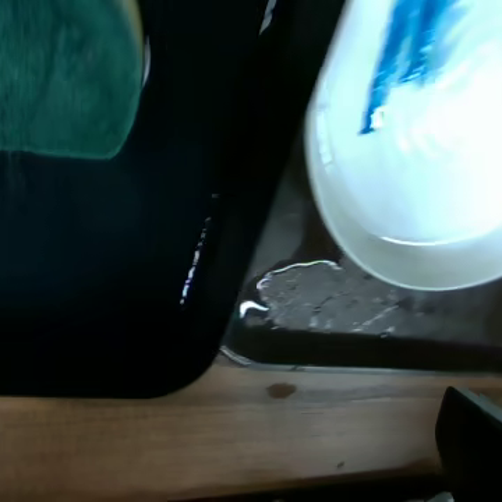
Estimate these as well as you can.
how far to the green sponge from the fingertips The Euclidean distance from the gripper fingertips to the green sponge is 3.8 in.
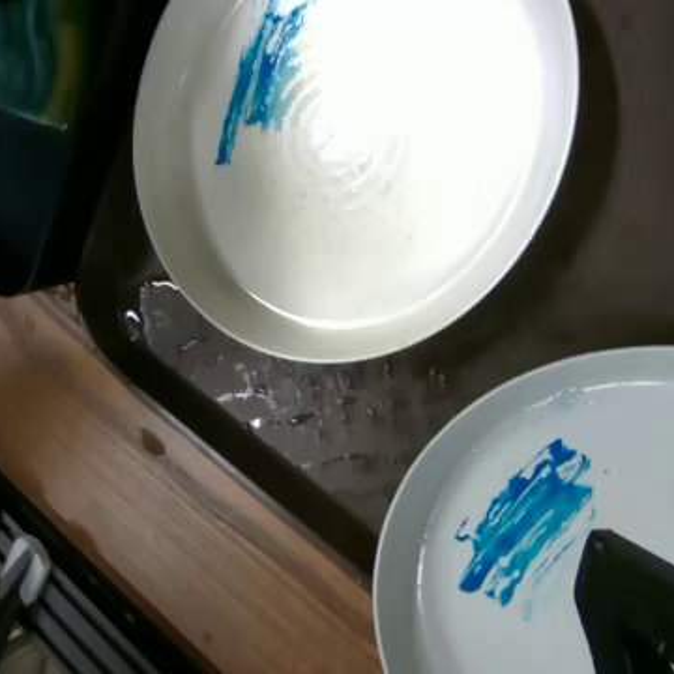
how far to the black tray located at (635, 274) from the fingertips The Euclidean distance from the gripper fingertips to the black tray located at (635, 274) is 6.7 in.
